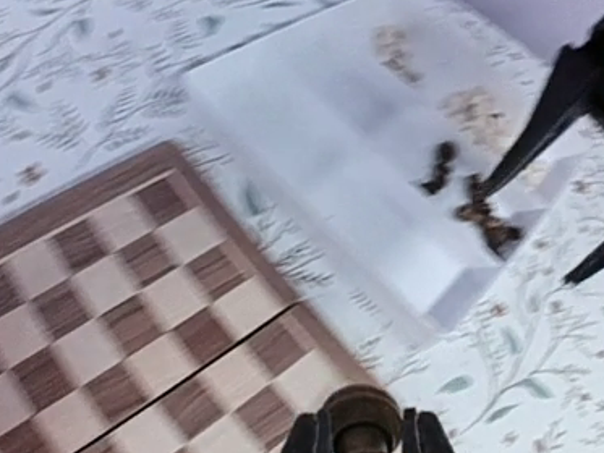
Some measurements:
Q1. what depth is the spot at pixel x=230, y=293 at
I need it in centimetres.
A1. 32.8

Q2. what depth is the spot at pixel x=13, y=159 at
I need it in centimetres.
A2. 36.2

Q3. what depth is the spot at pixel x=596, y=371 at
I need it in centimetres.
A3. 38.4

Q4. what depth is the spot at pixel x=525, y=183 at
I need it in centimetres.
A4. 45.1

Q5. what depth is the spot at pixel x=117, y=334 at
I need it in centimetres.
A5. 30.0

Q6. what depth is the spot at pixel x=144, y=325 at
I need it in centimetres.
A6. 30.6

